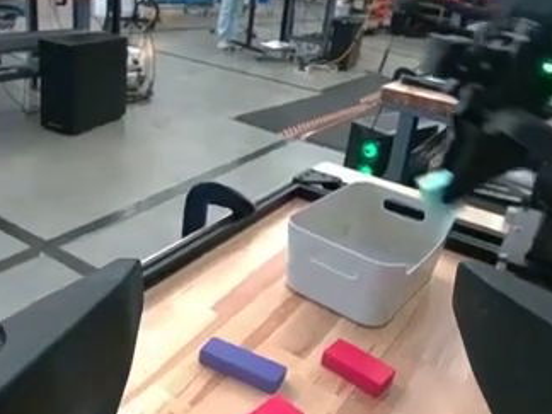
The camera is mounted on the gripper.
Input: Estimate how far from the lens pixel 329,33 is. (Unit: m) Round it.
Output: 5.21 metres.
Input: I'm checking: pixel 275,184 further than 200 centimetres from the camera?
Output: Yes.
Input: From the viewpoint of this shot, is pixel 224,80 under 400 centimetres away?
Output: No.
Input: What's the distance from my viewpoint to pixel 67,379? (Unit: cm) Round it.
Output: 7 centimetres.
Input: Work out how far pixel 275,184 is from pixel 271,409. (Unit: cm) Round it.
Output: 271 centimetres.
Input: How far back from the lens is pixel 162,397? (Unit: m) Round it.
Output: 0.46 metres.
